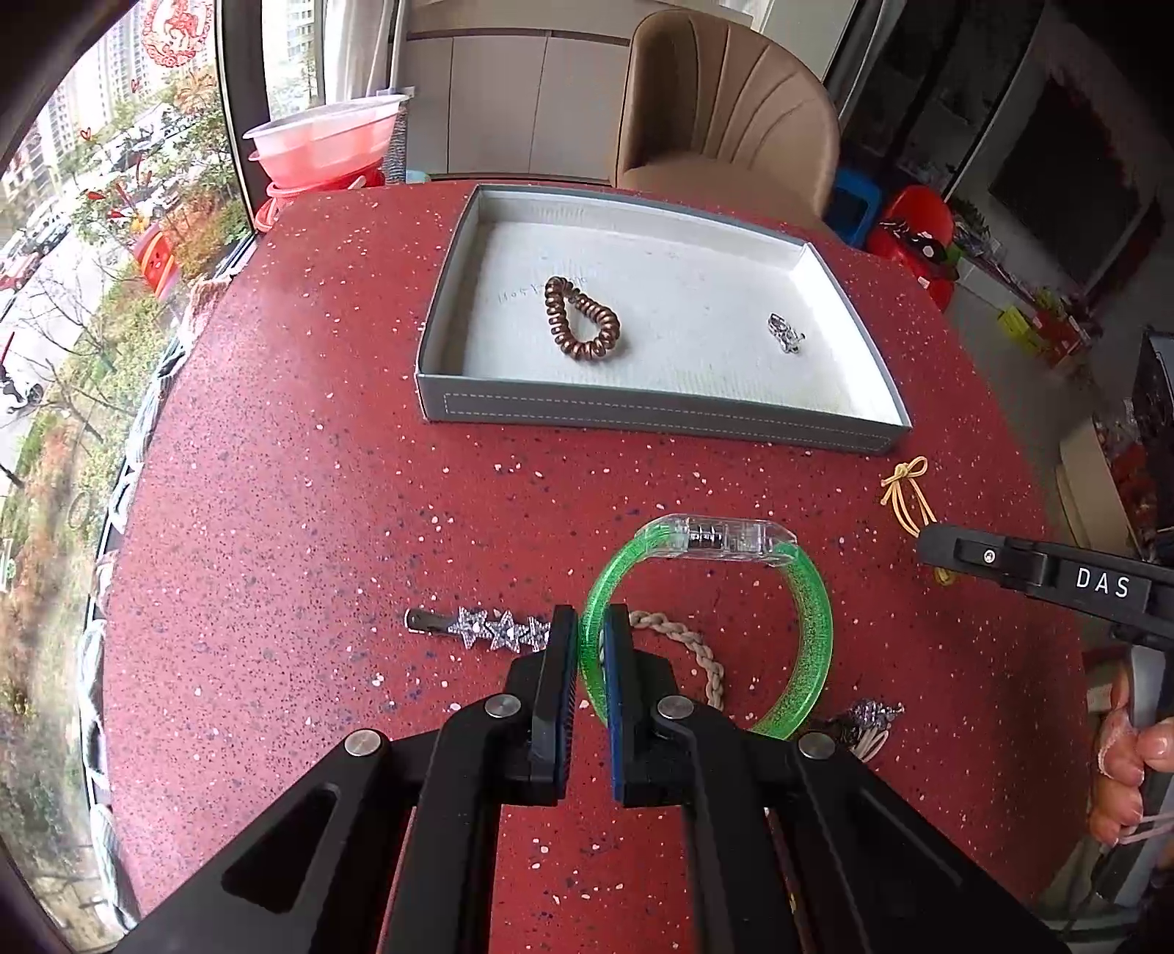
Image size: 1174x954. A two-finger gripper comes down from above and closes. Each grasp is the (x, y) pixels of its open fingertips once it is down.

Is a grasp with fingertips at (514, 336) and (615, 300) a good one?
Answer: Yes

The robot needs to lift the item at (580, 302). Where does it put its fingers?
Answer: [[520, 345], [627, 310]]

